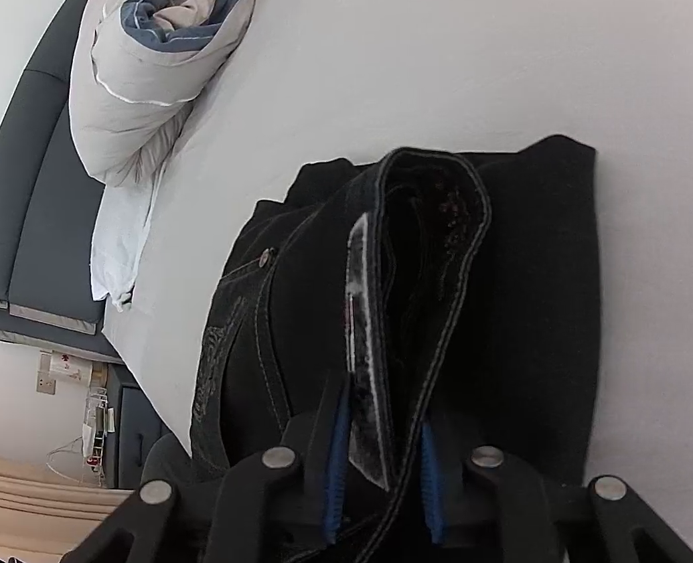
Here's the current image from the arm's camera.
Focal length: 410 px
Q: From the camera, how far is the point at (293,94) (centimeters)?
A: 37.1cm.
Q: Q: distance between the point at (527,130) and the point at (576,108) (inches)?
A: 1.0in.
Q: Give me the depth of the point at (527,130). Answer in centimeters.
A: 15.3cm.
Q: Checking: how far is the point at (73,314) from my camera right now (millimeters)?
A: 1271mm.
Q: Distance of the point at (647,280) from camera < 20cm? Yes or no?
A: Yes.
